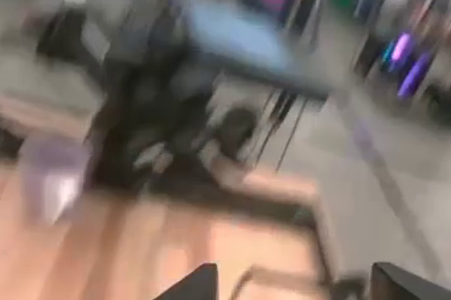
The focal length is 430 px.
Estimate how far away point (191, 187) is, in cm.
77.4
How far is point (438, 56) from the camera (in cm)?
450.2
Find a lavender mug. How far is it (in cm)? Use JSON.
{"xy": [52, 173], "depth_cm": 54.6}
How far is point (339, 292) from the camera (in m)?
0.69
